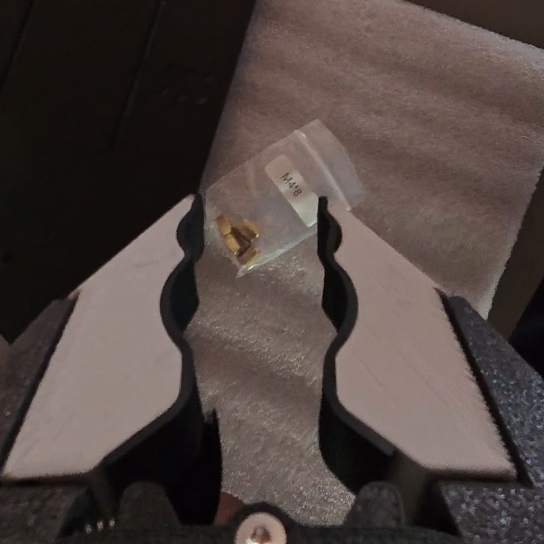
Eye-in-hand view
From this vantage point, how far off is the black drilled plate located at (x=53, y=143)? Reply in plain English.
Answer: Close to 0.183 meters.
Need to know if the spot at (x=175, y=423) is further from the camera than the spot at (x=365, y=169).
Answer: Nope.
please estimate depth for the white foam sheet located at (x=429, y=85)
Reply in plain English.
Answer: Maybe 0.185 meters.
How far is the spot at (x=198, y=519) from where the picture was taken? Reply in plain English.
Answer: 0.176 meters from the camera.
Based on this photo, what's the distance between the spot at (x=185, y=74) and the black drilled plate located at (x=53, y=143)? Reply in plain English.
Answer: That's roughly 0.061 meters.
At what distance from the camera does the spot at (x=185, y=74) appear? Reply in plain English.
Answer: Roughly 0.182 meters from the viewpoint.
